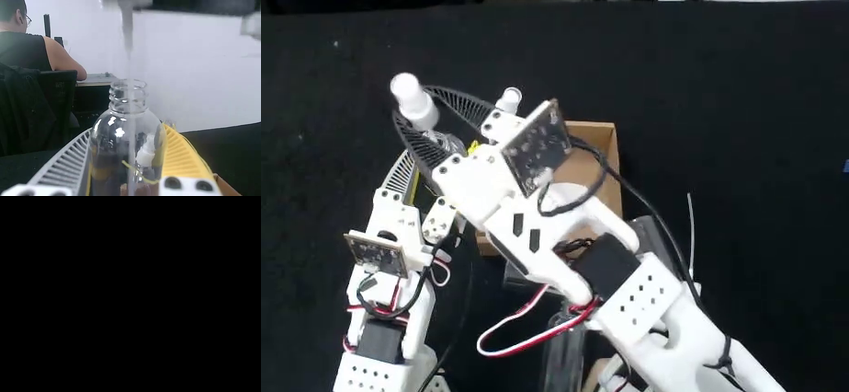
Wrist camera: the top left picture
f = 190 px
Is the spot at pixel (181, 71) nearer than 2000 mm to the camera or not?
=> Yes
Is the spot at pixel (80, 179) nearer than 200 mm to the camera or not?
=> Yes
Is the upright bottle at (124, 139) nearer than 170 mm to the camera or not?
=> Yes
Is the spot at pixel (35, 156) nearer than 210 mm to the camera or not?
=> No
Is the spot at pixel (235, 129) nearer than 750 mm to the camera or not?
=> Yes
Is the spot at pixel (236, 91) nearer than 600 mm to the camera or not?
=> No
